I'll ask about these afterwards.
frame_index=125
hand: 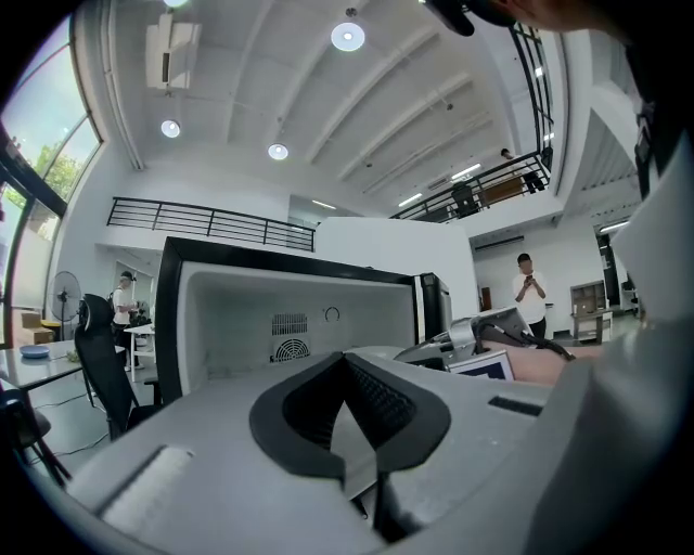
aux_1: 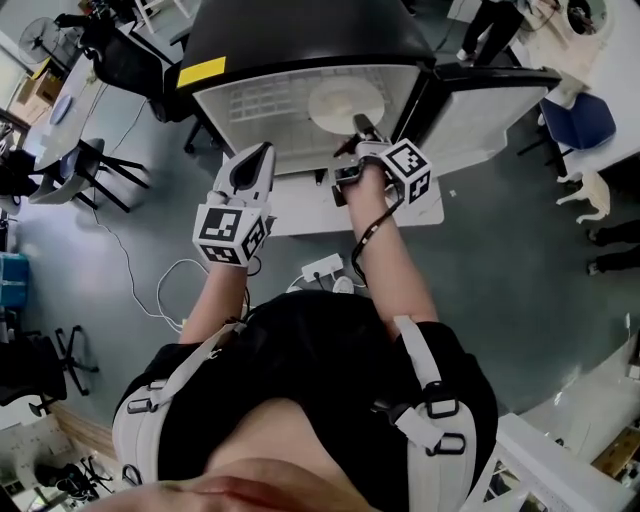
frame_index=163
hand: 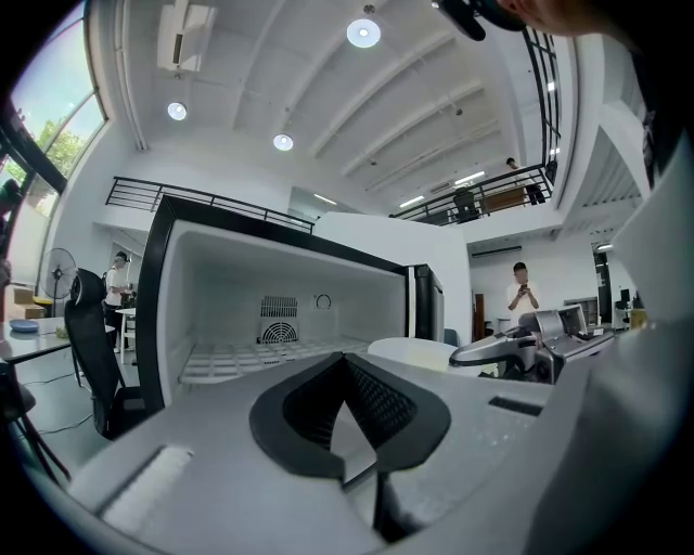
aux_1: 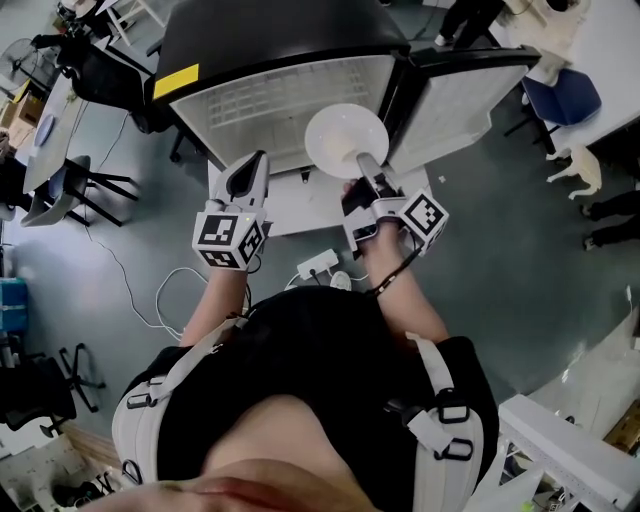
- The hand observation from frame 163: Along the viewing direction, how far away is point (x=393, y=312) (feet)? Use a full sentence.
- The camera sees point (x=393, y=312) at a depth of 1.1 ft.
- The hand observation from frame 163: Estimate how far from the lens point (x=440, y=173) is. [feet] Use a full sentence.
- From the lens, point (x=440, y=173) is about 16.0 ft away.
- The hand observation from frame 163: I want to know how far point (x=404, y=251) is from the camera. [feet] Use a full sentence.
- The distance from the camera to point (x=404, y=251) is 8.2 ft.
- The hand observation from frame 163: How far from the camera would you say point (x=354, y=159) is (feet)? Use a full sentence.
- The camera depth at point (x=354, y=159) is 15.7 ft.
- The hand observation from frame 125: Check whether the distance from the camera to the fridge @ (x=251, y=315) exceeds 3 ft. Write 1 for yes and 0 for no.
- 0
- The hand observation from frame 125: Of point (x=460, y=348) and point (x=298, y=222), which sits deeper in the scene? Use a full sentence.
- From the camera's viewpoint, the farther of point (x=460, y=348) and point (x=298, y=222) is point (x=298, y=222).
